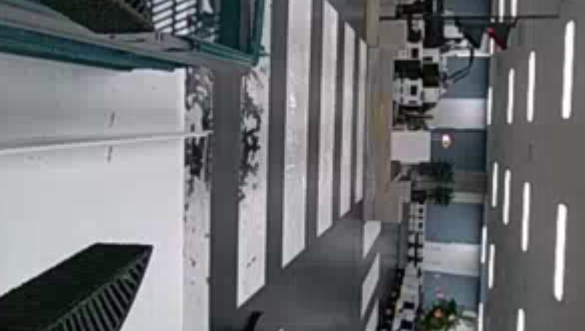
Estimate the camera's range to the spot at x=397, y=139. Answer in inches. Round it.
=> 334 in
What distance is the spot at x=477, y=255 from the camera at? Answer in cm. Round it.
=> 1354 cm
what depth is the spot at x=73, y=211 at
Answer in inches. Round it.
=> 17 in
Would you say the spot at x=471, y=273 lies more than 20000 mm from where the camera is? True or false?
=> false
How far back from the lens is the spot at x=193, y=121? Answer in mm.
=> 1993 mm
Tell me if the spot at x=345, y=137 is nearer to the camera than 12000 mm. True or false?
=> true
